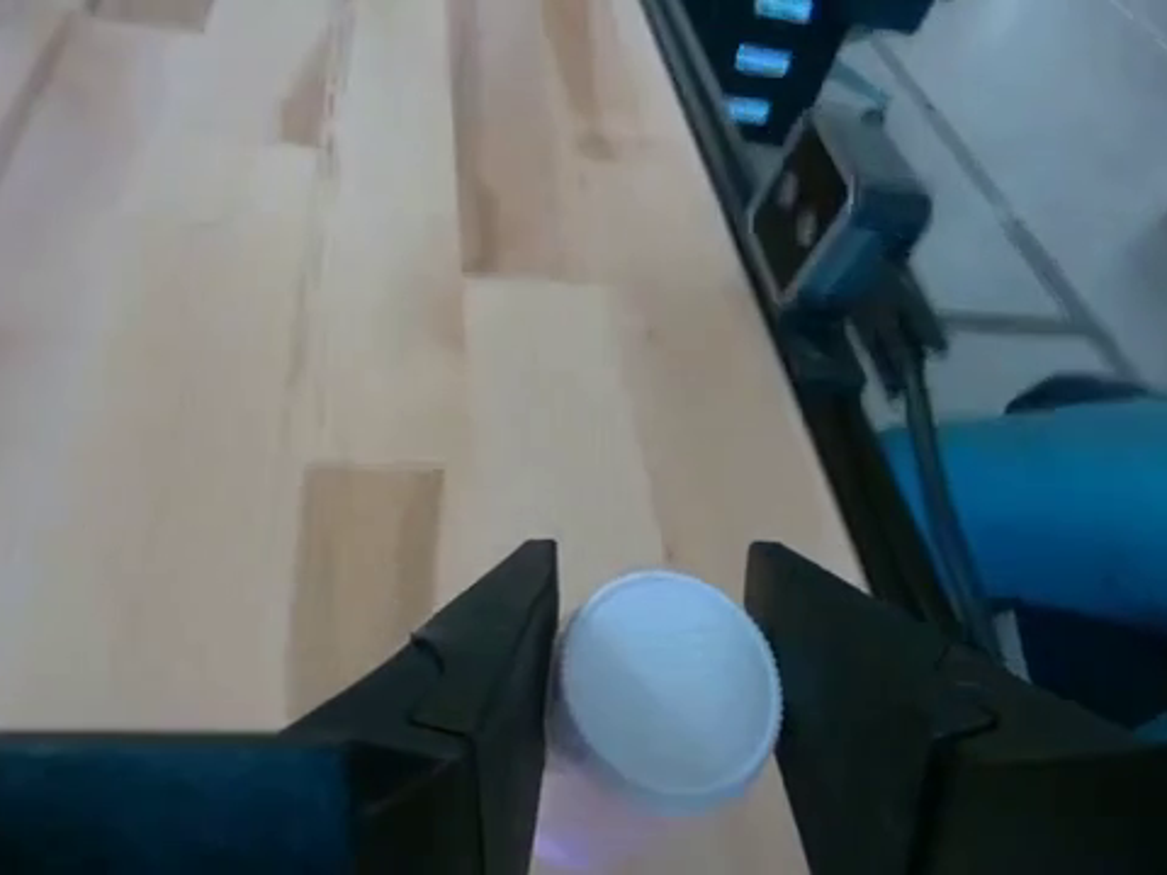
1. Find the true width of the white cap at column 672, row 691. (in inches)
1.0
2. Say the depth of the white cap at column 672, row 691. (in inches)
3.4
